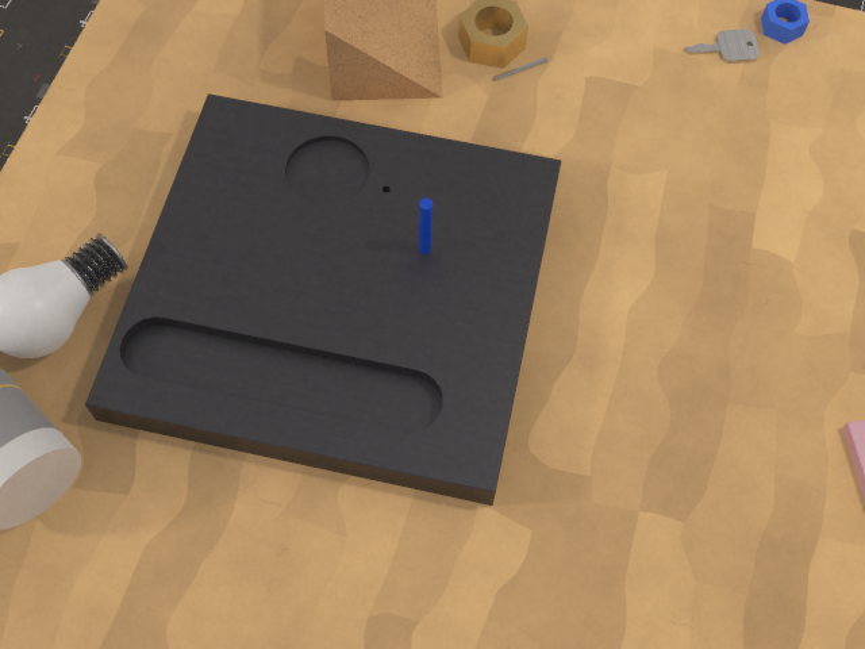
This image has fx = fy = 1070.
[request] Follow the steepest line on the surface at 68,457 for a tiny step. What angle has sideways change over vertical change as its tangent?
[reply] ~0°
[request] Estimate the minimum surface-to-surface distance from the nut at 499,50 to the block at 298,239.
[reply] ~3.1in
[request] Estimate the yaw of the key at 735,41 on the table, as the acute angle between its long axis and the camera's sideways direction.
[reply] ~5°
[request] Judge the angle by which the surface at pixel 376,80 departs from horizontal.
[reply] ~90°
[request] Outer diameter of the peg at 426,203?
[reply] ~0.3in
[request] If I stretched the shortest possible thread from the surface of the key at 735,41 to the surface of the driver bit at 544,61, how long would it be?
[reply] ~3.5in
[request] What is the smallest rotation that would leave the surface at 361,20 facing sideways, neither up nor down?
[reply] ~47°
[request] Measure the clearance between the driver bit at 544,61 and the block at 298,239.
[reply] ~2.6in
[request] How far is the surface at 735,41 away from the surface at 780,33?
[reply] ~1.1in
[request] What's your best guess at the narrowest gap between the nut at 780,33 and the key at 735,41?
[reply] ~0.3in
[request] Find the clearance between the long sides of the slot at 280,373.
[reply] ~1.4in
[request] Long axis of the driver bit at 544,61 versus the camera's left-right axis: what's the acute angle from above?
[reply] ~25°
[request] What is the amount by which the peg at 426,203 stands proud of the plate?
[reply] ~1.8in
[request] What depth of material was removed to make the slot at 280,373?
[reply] ~0.4in
